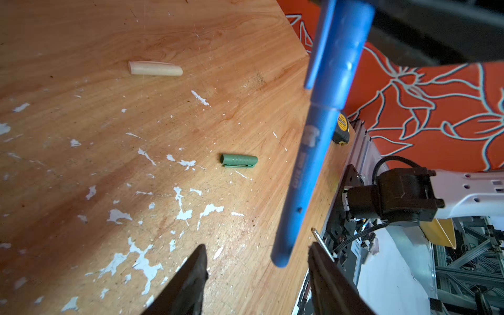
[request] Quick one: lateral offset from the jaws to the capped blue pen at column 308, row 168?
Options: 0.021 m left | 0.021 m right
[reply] 0.021 m right
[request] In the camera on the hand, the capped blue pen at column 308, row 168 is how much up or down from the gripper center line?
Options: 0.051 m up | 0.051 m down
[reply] 0.051 m up
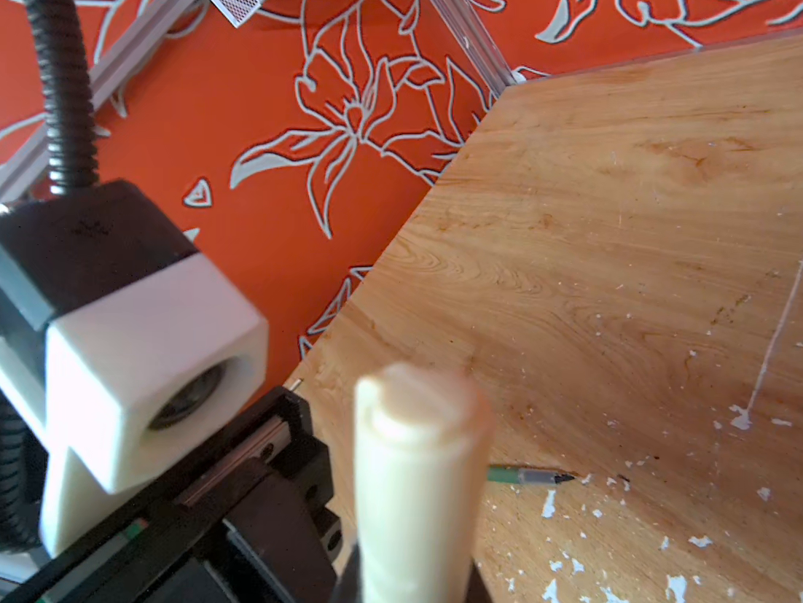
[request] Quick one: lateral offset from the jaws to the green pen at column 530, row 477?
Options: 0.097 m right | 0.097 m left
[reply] 0.097 m right
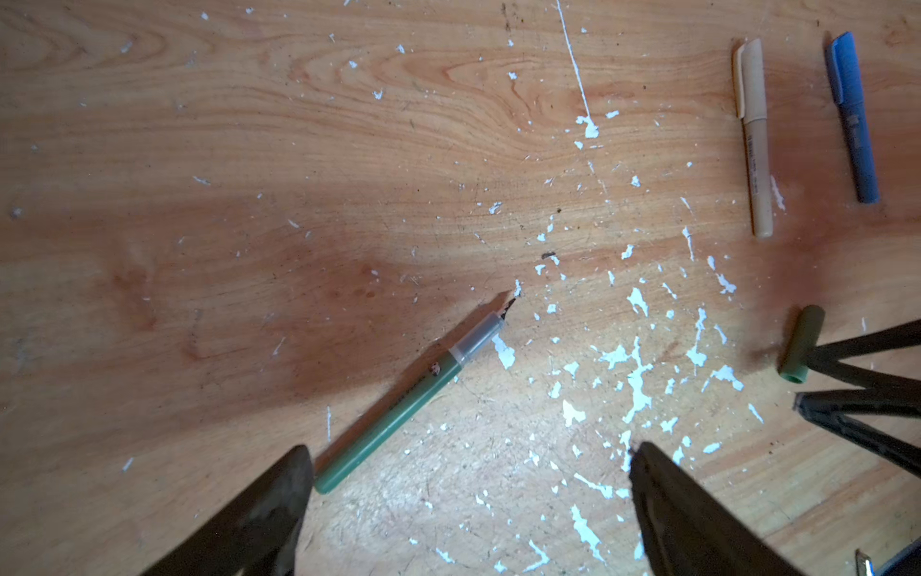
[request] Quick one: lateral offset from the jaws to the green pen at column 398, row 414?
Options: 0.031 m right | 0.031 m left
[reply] 0.031 m left
